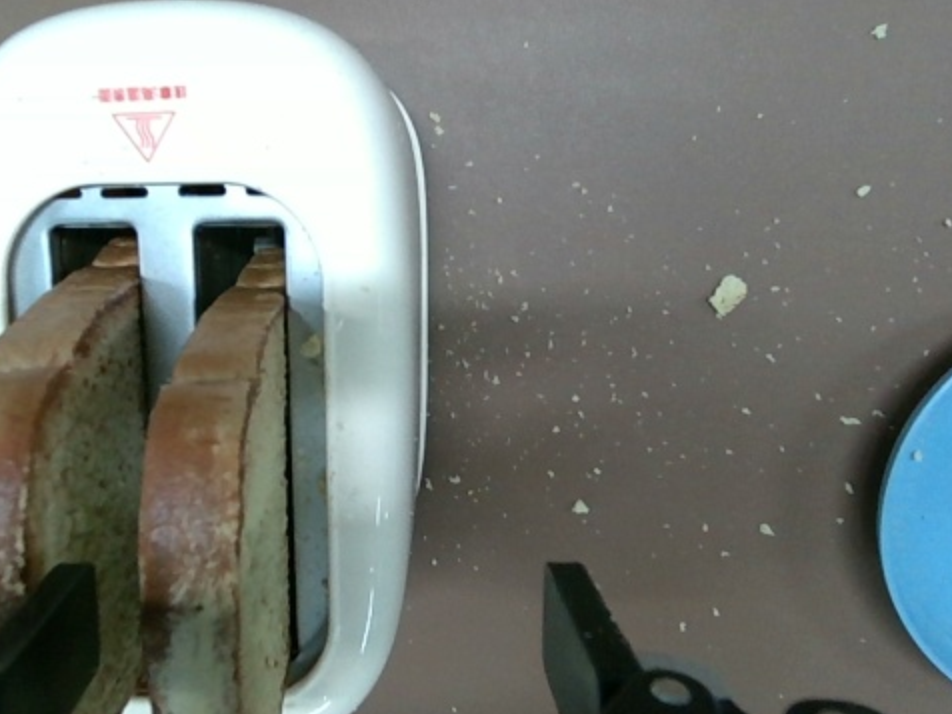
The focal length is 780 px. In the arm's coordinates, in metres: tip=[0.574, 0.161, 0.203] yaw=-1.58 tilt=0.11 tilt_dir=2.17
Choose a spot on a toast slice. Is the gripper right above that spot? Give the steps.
Toast slice: at (33, 489)
Where the gripper would land: (350, 485)
Error right in the picture ≈ -0.053 m
Error up in the picture ≈ 0.027 m
Picture right, in the arm's axes = (cos(yaw), sin(yaw)) = (cos(-1.58), sin(-1.58)) = (-0.009, -1.000)
Picture up, in the arm's axes = (-sin(yaw), cos(yaw)) = (1.000, -0.009)
Move = error right × picture right + error up × picture up = -0.053 × (-0.009, -1.000) + 0.027 × (1.000, -0.009) = (0.027, 0.053) m
Target = tip + move = (0.574, 0.161) + (0.027, 0.053) = (0.601, 0.214) m
Distance to move = √(0.027² + 0.053²) = 0.059 m
Lined up (within 0.02 m)? 0.059 ≥ 0.02, so no
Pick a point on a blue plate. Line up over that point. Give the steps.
Blue plate: at (945, 481)
Where the gripper would land: (350, 485)
Error right in the picture ≈ 0.256 m
Error up in the picture ≈ -0.062 m
Picture right, in the arm's axes = (cos(yaw), sin(yaw)) = (cos(-1.58), sin(-1.58)) = (-0.009, -1.000)
Picture up, in the arm's axes = (-sin(yaw), cos(yaw)) = (1.000, -0.009)
Move = error right × picture right + error up × picture up = 0.256 × (-0.009, -1.000) + (-0.062) × (1.000, -0.009) = (-0.064, -0.255) m
Target = tip + move = (0.574, 0.161) + (-0.064, -0.255) = (0.510, -0.094) m
Distance to move = √((-0.064)² + (-0.255)²) = 0.263 m
Lined up before moving (within 0.02 m)? 0.263 ≥ 0.02, so no
